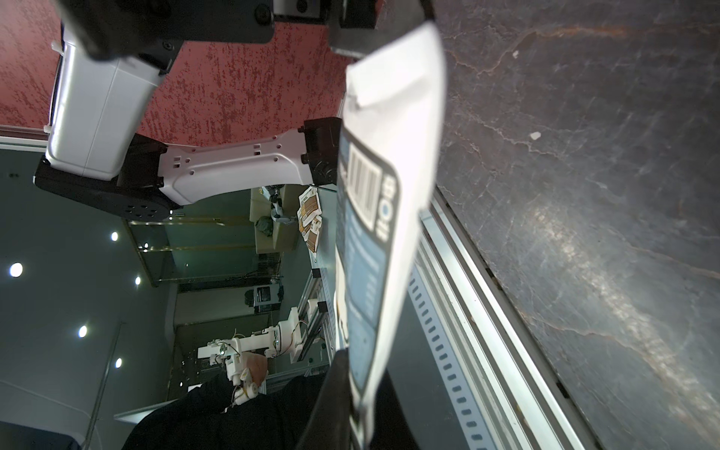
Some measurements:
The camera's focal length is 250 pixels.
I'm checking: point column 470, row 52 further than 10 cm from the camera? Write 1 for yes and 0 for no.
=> 1
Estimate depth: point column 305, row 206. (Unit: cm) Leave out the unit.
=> 83.5
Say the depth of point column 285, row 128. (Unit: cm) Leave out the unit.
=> 67.7
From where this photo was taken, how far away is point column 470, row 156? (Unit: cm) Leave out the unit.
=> 29.0
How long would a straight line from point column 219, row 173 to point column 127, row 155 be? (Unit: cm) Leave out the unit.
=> 11.1
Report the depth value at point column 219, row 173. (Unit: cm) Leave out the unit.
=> 32.8
